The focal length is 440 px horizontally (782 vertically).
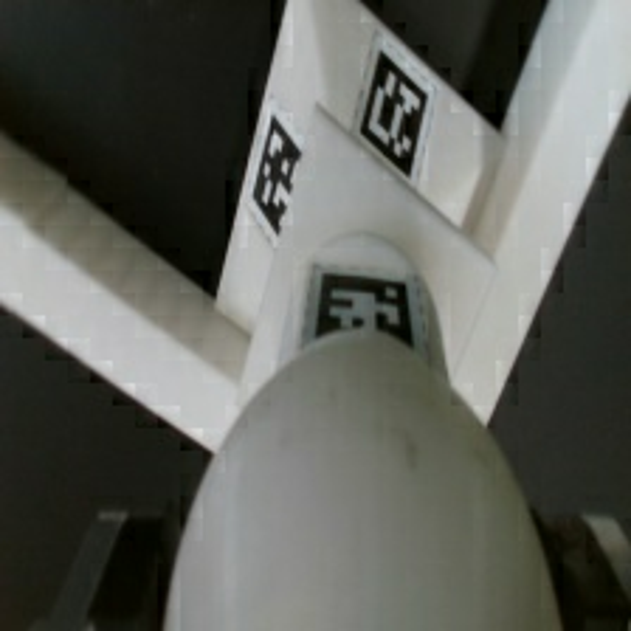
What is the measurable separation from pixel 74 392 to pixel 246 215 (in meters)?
0.098

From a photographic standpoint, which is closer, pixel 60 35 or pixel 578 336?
pixel 60 35

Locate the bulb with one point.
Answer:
(353, 508)

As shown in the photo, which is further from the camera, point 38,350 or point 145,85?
point 38,350

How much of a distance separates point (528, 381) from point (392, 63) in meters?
0.104

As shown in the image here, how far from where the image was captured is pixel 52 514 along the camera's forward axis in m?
0.221

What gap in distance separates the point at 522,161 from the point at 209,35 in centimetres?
11.5

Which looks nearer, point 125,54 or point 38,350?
point 125,54

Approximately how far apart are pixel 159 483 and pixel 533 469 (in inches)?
7.01

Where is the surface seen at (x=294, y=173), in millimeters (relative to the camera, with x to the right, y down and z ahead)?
(-9, -27, 157)

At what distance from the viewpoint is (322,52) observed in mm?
151

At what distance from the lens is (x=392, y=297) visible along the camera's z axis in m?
0.103

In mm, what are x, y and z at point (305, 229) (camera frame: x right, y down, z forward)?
(-4, -12, 119)

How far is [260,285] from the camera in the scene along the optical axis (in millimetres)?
179

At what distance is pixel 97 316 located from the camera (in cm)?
16.1

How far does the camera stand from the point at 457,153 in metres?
0.160

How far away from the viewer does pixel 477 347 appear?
163 millimetres

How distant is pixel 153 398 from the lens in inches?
6.63
